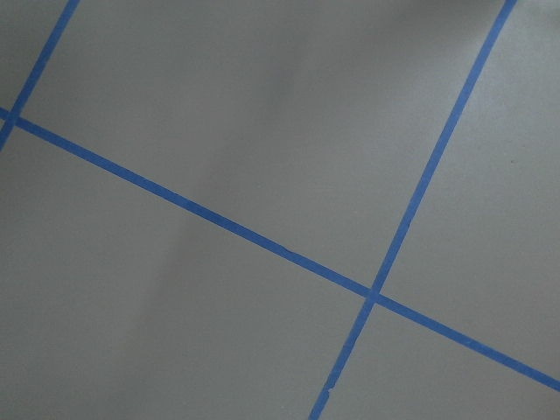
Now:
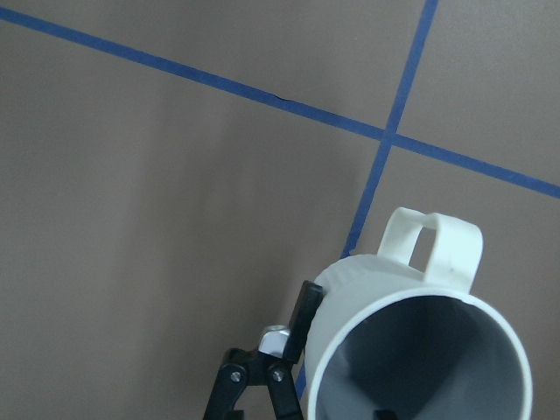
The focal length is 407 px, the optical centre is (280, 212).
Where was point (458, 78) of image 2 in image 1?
[434, 256]
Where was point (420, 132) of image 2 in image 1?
[399, 296]
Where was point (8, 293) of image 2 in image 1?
[7, 390]
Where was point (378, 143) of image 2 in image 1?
[363, 299]
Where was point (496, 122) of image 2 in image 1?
[461, 296]
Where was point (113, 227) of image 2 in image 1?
[120, 342]
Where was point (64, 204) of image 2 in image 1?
[79, 315]
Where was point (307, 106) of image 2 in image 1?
[309, 260]
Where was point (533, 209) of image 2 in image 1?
[485, 372]
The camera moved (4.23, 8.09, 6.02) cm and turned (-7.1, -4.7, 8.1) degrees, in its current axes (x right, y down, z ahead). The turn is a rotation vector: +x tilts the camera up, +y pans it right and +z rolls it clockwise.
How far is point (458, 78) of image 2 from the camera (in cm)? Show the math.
Same point in image 1: (434, 256)
Lens distortion: small
With the camera's turn undone = (434, 256) rotated by (7.1, 4.7, -8.1) degrees = (474, 181)
Disparity in y = 181 - 78 = 103 px
Pixels from centre = 181 - 212 = -31 px
Depth = (focal length · move down - pixels from centre · move ahead) / disparity = (407 · 8.09 - (-31) · 6.02) / 103 = (3292.63 - (-186.62)) / 103 = 3479.25 / 103 = 33.8 cm
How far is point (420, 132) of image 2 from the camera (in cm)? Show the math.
Same point in image 1: (399, 296)
Lens distortion: small
With the camera's turn undone = (399, 296) rotated by (7.1, 4.7, -8.1) degrees = (441, 226)
Disparity in y = 226 - 132 = 94 px
Pixels from centre = 226 - 212 = 14 px
Depth = (focal length · move down - pixels from centre · move ahead) / disparity = (407 · 8.09 - 14 · 6.02) / 94 = (3292.63 - 84.28) / 94 = 3208.35 / 94 = 34.1 cm
